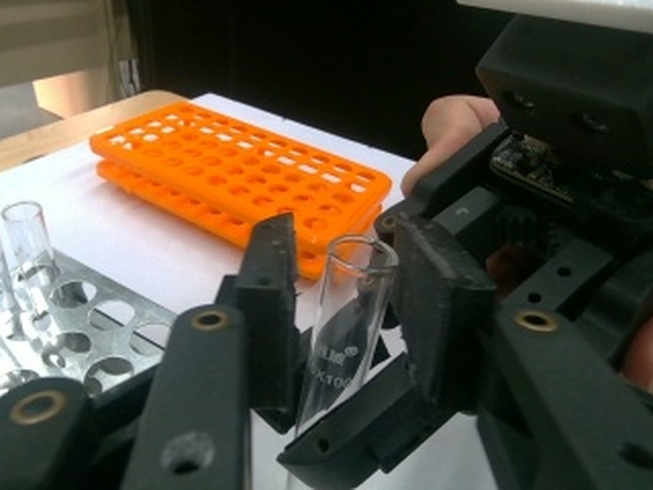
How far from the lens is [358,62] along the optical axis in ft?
3.65

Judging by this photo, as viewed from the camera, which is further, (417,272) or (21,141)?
(21,141)

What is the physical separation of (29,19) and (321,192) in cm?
154.5

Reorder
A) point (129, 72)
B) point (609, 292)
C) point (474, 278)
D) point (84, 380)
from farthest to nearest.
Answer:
point (129, 72) > point (84, 380) > point (609, 292) > point (474, 278)

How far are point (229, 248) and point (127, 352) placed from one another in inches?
7.20

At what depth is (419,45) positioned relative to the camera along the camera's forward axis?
1017mm

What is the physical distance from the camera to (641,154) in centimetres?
9.7

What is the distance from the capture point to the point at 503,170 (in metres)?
0.13

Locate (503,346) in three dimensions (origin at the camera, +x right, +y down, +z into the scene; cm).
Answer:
(2.6, 1.5, 6.8)

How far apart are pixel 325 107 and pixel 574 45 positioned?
1.18 m

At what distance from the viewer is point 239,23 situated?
124.5cm

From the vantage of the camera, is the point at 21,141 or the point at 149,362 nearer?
the point at 149,362

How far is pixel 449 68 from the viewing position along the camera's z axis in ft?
3.29

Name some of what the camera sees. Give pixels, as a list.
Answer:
- clear glass test tube (341,327)

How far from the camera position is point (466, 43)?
96.5cm

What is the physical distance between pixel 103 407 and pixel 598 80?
109 millimetres

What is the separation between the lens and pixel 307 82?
121.9 cm

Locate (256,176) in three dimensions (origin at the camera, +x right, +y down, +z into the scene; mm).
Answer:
(-57, -55, 356)
